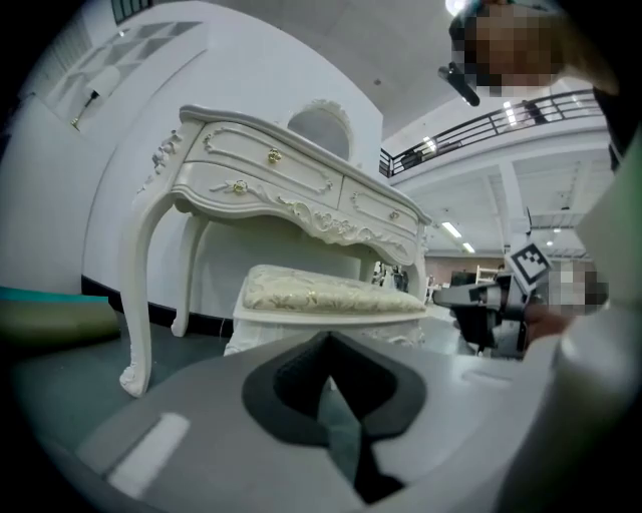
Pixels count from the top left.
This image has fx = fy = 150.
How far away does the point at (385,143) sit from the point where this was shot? 373.1 cm.
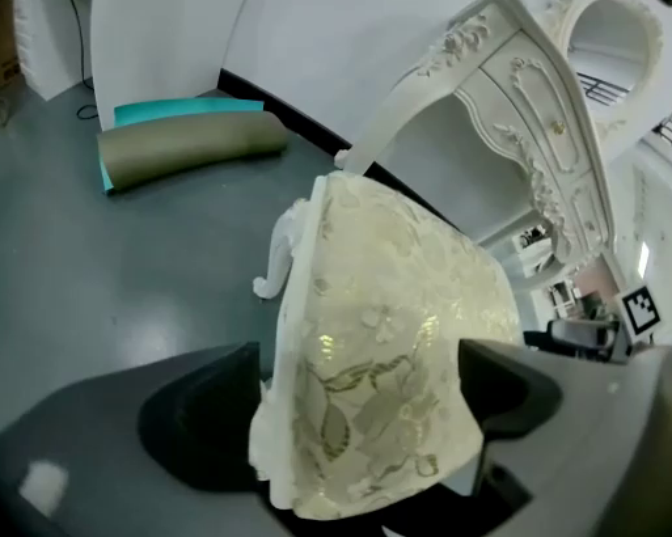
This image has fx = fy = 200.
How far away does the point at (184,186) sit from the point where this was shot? 46.3 cm.
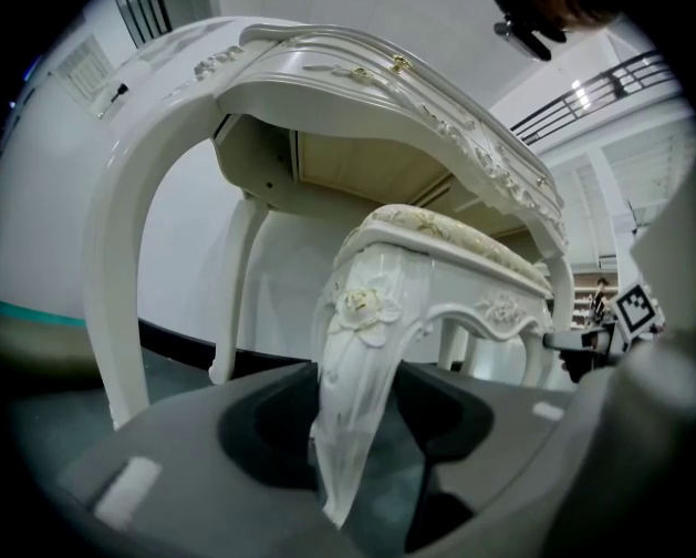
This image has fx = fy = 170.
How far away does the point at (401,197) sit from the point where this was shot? 41.8 cm.
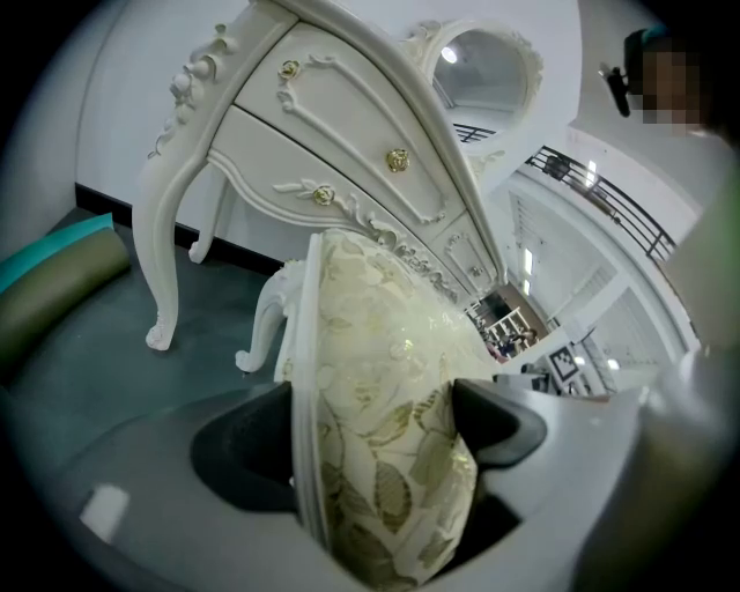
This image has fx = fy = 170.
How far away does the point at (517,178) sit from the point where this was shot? 209.5 cm.
